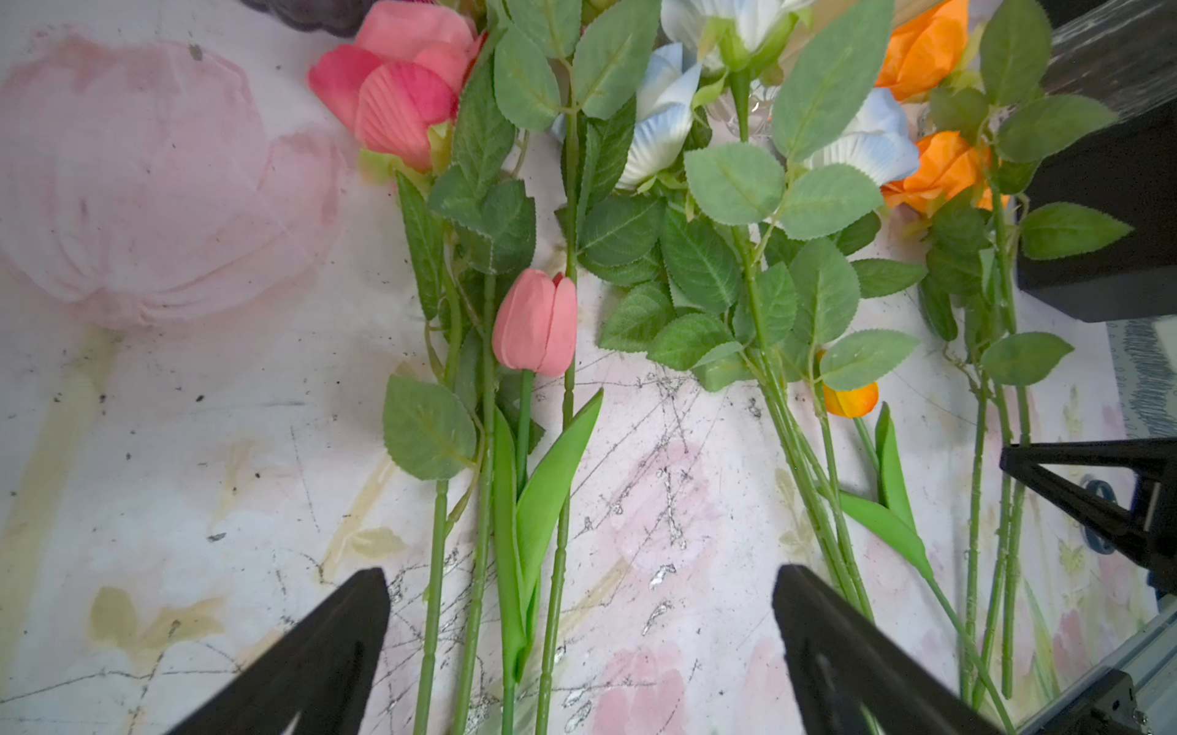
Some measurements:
Quick one: the pink tulip at [537, 312] narrower than 5 cm? Return JSON.
=> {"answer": true}
Which 3D move takes the thin green flower stem at [488, 391] to the pink tulip at [537, 312], stated as camera left/right, up/down and forward/back distances? Answer in centimetres. Count left and down and forward as positive. Return JSON.
=> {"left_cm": -2.4, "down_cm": -3.2, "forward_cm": -1.5}
